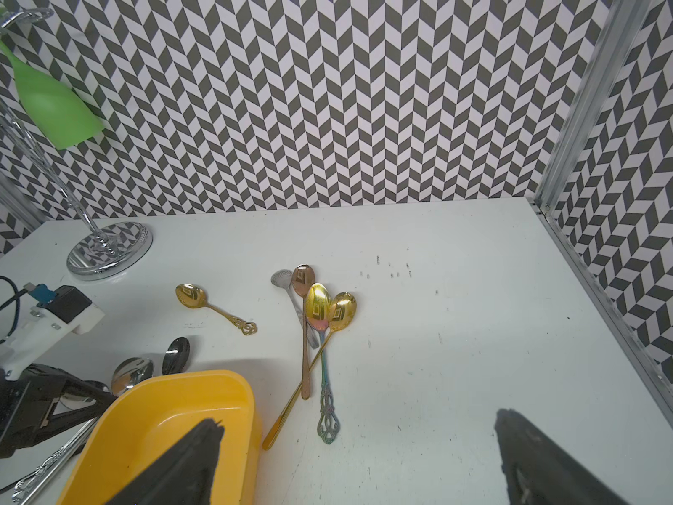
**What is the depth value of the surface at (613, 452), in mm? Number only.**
284

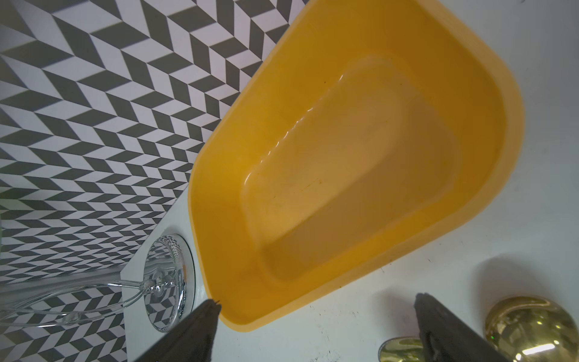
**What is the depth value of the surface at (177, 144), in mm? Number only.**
295

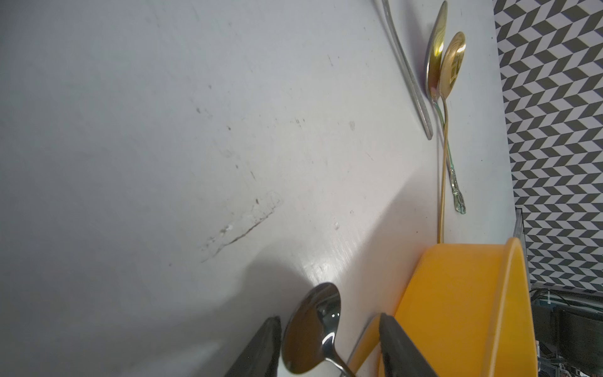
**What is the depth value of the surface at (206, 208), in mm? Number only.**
86

